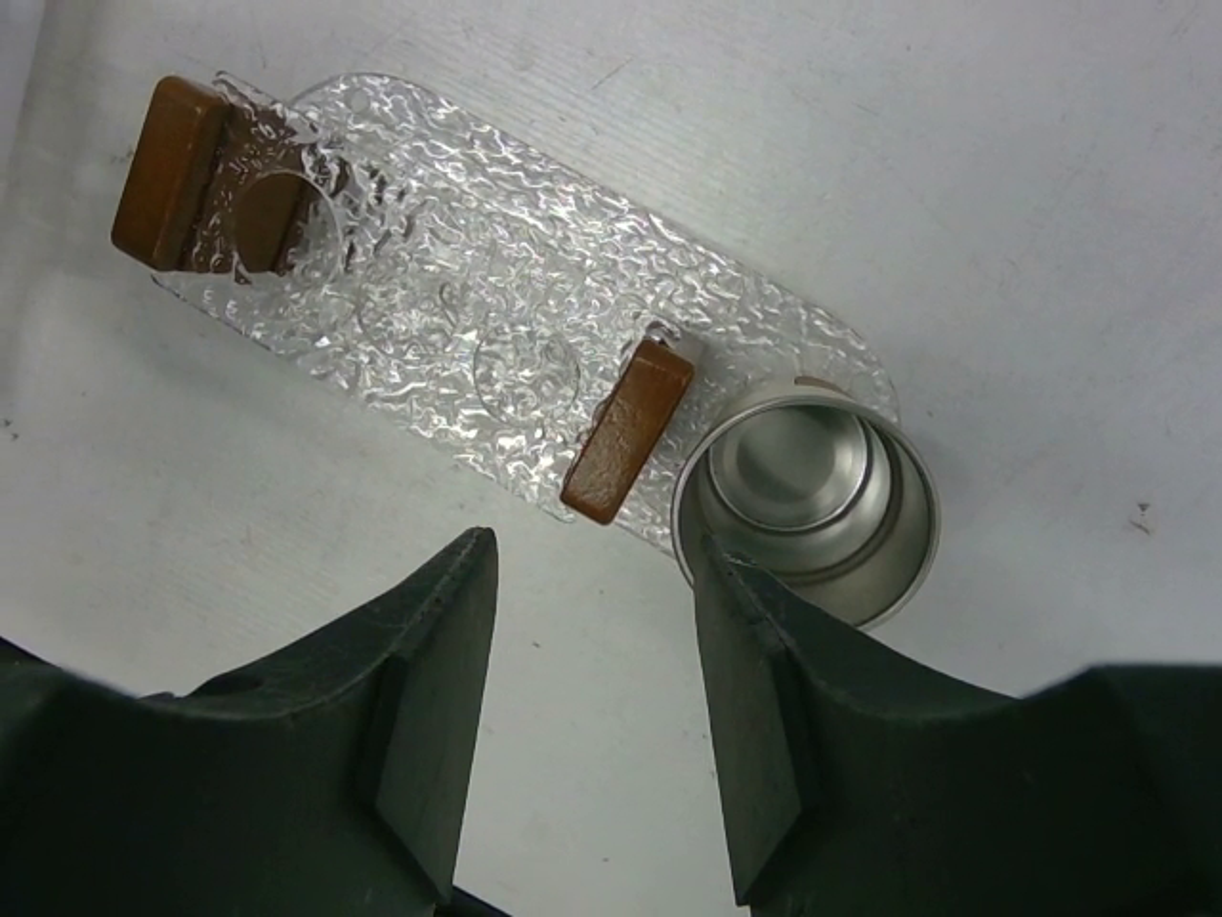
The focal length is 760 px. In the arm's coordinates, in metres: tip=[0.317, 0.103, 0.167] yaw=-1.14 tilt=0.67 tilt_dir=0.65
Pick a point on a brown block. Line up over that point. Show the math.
Brown block: at (642, 402)
Going straight down, the gripper lands at: (642, 460)
Error right in the picture ≈ 0.000 m
Error up in the picture ≈ 0.019 m
Picture right, in the arm's axes = (cos(yaw), sin(yaw)) = (cos(-1.14), sin(-1.14)) = (0.418, -0.909)
Picture up, in the arm's axes = (-sin(yaw), cos(yaw)) = (0.909, 0.418)
Move = error right · picture right + error up · picture up = 0.000 · (0.418, -0.909) + 0.019 · (0.909, 0.418) = (0.017, 0.008) m
New position = tip + move = (0.317, 0.103) + (0.017, 0.008) = (0.334, 0.111) m
Distance to move = √(0.017² + 0.008²) = 0.019 m
Lined up already (within 0.02 m)? 0.019 < 0.02, so yes
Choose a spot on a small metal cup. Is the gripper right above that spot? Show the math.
Small metal cup: at (808, 486)
Going straight down, the gripper lands at: (642, 460)
Error right in the picture ≈ 0.059 m
Error up in the picture ≈ -0.025 m
Picture right, in the arm's axes = (cos(yaw), sin(yaw)) = (cos(-1.14), sin(-1.14)) = (0.418, -0.909)
Picture up, in the arm's axes = (-sin(yaw), cos(yaw)) = (0.909, 0.418)
Move = error right · picture right + error up · picture up = 0.059 · (0.418, -0.909) + (-0.025) · (0.909, 0.418) = (0.002, -0.064) m
New position = tip + move = (0.317, 0.103) + (0.002, -0.064) = (0.319, 0.039) m
Distance to move = √(0.002² + (-0.064)²) = 0.064 m
Lined up (within 0.02 m)? 0.064 ≥ 0.02, so no
